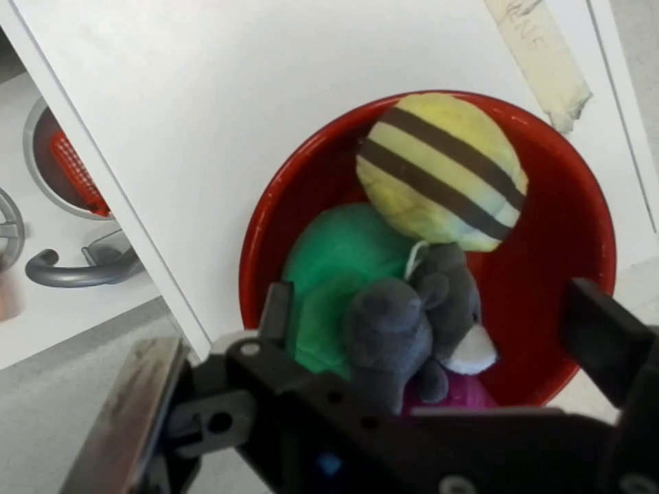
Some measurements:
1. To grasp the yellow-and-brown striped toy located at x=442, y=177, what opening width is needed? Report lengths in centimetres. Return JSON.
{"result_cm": 4.8}
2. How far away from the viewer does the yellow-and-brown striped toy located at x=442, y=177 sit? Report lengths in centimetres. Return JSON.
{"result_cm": 15.6}
